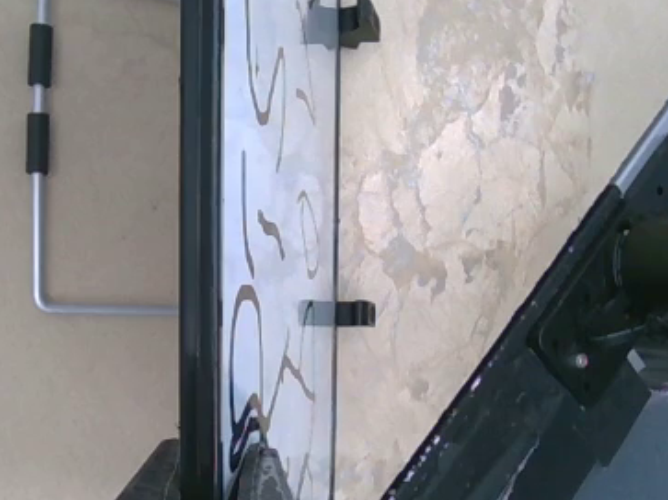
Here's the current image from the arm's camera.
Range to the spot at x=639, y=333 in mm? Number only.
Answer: 533
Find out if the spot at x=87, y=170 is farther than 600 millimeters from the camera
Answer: No
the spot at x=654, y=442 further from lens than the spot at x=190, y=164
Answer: Yes
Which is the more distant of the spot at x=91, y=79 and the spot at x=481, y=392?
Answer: spot at x=481, y=392
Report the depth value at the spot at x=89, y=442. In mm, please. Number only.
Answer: 349
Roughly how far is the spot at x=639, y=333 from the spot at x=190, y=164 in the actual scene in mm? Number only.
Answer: 481
